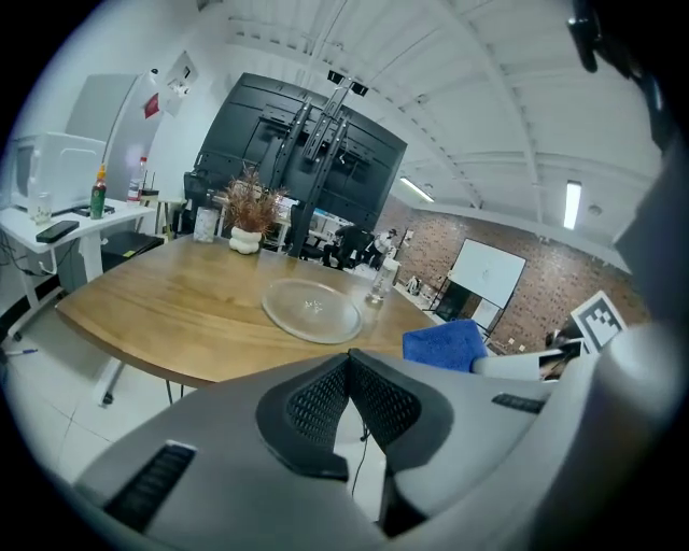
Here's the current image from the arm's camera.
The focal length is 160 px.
**Question:** Please tell me whether the spot at (495, 226) or the spot at (398, 300) is farther from the camera.
**Answer:** The spot at (495, 226).

**Question:** How far off is the spot at (233, 282) from whoever took this picture? Roughly is fine.
**Answer:** 34cm.

**Question:** Distance from camera: which is greater, the spot at (331, 414) or the spot at (412, 141)?
**Answer:** The spot at (412, 141).

